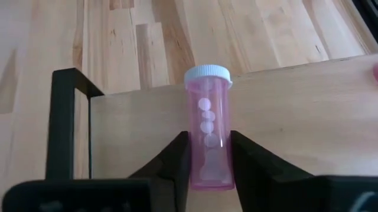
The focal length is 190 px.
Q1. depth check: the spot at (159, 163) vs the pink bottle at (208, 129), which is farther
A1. the pink bottle at (208, 129)

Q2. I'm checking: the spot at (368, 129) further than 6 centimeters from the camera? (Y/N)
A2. Y

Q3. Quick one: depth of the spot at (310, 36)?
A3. ~33 centimeters

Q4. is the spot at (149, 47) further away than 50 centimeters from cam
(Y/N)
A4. N

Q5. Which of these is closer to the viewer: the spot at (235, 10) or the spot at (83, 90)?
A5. the spot at (83, 90)

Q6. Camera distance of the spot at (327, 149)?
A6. ~12 centimeters

